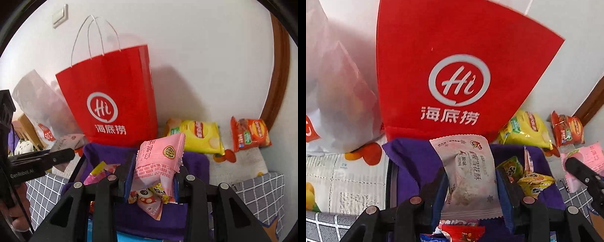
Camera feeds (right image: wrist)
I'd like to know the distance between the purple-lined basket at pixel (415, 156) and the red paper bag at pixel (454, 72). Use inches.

6.4 inches.

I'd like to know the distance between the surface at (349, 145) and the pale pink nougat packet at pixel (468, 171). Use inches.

9.3 inches.

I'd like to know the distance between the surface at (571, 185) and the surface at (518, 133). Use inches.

8.2 inches.

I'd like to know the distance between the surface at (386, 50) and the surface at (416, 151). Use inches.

7.0 inches.

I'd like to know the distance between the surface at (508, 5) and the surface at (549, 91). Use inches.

11.8 inches.

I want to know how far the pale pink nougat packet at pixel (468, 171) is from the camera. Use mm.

108 millimeters.

